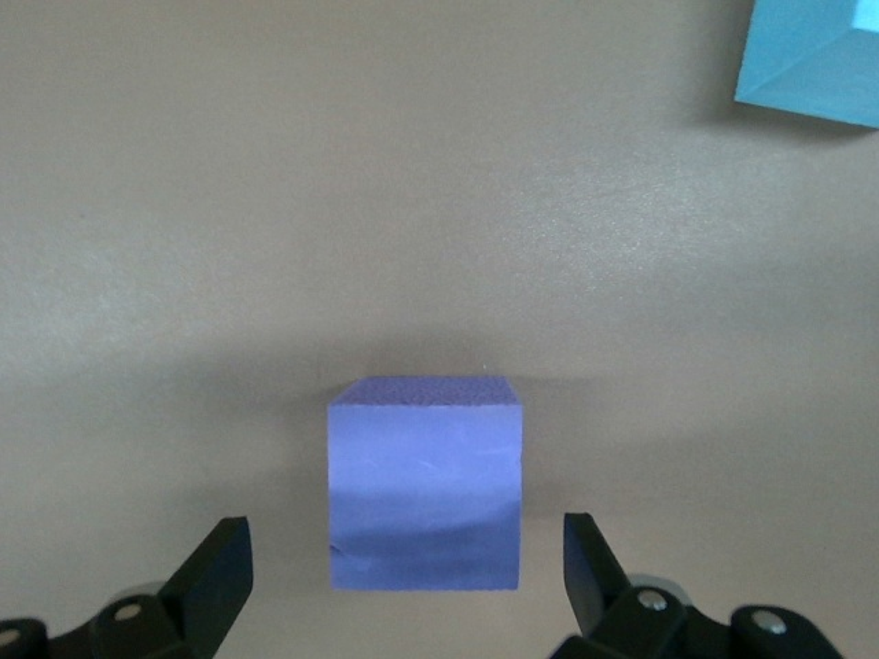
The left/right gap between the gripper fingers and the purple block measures 0.6 centimeters right.
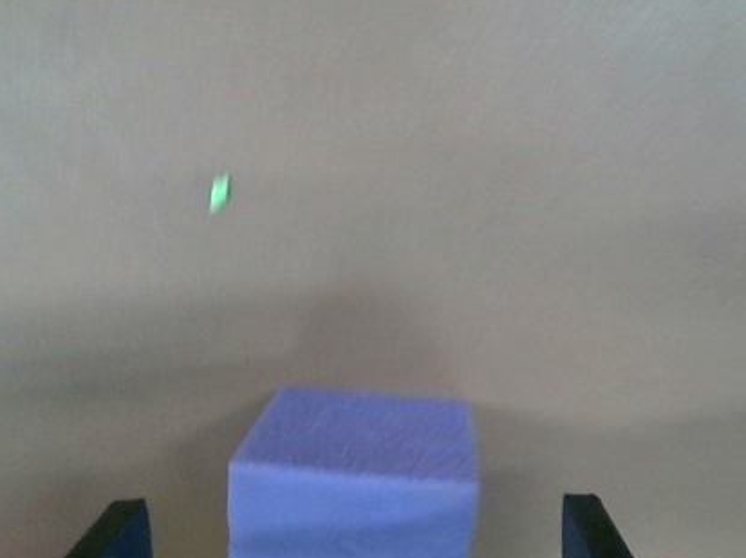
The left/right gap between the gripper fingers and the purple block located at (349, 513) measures 0.2 centimeters left.
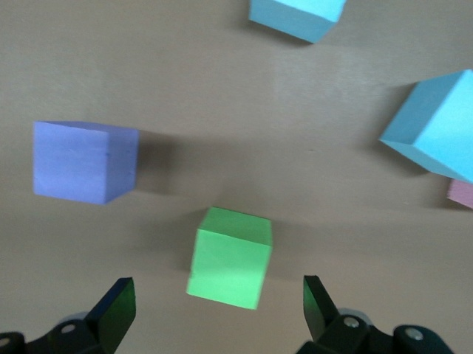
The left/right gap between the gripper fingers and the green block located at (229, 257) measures 0.5 centimeters right.
